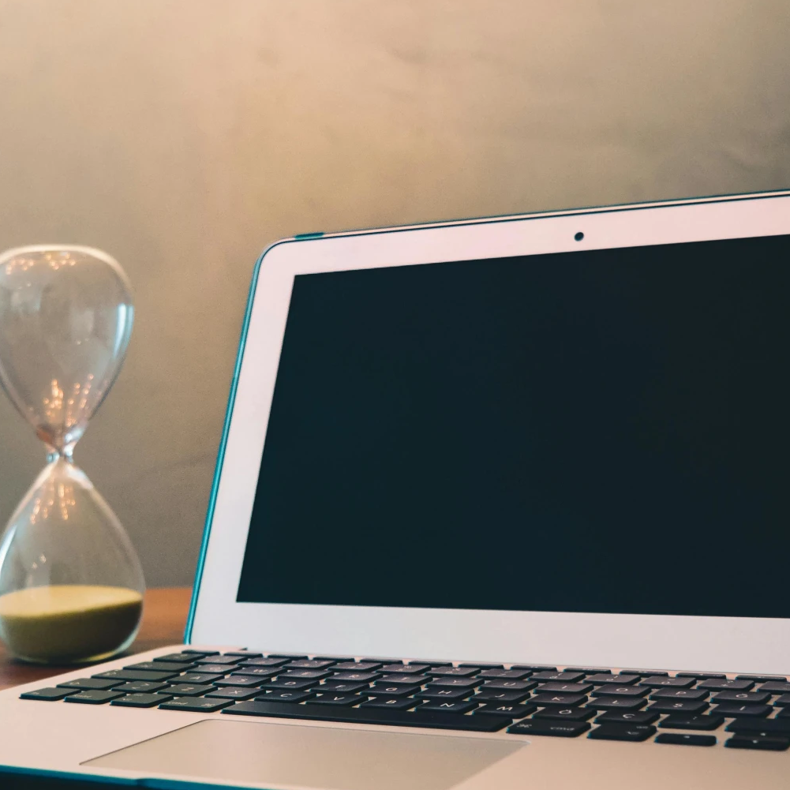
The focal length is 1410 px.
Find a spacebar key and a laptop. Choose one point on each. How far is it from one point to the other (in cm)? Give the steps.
Spacebar key: pixel (366, 715), depth ≈ 38.7 cm
Laptop: pixel (564, 531), depth ≈ 48.2 cm
Gap across the image ≈ 7.9 cm
Depth gap = 48.2 - 38.7 = 9.5 cm
Straight-line distance = √(gap across the image² + depth gap²) = √(7.9² + 9.5²) = 12.4 cm
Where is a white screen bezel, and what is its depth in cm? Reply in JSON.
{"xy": [638, 631], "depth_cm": 45.8}
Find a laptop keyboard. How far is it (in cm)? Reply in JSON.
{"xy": [509, 702], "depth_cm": 39.3}
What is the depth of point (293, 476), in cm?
53.4
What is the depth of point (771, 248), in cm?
49.0
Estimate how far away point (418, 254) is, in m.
0.553
